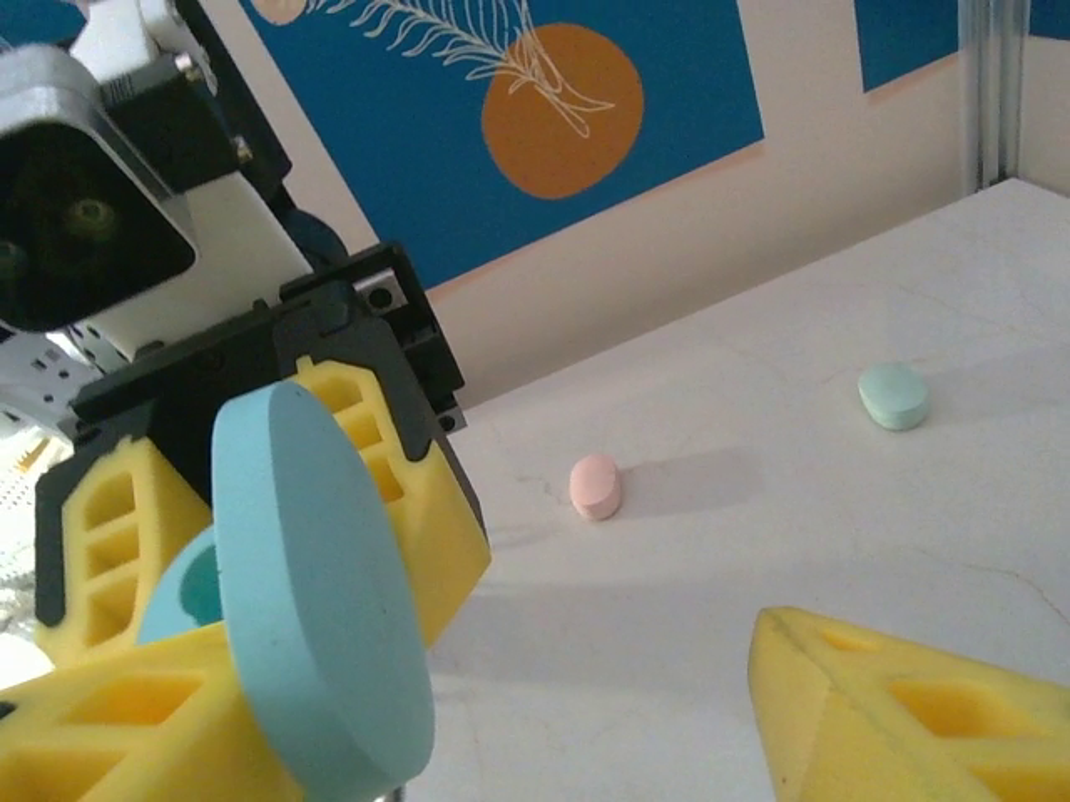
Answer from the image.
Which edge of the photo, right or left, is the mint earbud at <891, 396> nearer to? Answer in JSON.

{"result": "right"}

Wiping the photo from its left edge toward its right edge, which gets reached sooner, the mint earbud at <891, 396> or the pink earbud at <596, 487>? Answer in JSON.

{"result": "the pink earbud"}

